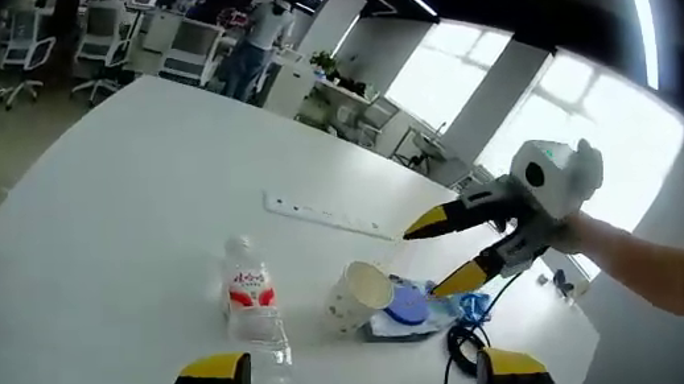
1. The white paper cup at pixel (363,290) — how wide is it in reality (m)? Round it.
0.05 meters
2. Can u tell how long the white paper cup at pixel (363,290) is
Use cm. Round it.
10 centimeters
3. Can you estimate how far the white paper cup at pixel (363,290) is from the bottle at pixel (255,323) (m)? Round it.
0.13 meters
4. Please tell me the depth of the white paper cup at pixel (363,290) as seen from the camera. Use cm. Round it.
32 centimeters
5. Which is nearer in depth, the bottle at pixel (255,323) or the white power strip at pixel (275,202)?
the bottle
